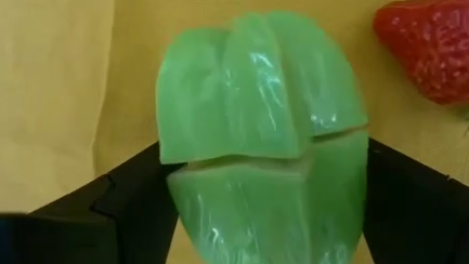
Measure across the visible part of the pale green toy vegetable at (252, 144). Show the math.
Actual size ≈ 4.8 cm
Opposite edges: (159, 144), (367, 144)
Apparent size = 367 - 159 = 208 px
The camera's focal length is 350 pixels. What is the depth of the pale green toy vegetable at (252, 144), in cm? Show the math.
Distance from the camera = focal length · actual size / apparent size = 350 · 4.8 / 208 = 8.1 cm
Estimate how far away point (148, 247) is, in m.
0.074
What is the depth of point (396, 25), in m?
0.096
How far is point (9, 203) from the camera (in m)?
0.125
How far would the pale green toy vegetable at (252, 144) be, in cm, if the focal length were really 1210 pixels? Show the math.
Distance from the camera = focal length · actual size / apparent size = 1210 · 4.8 / 208 = 27.9 cm
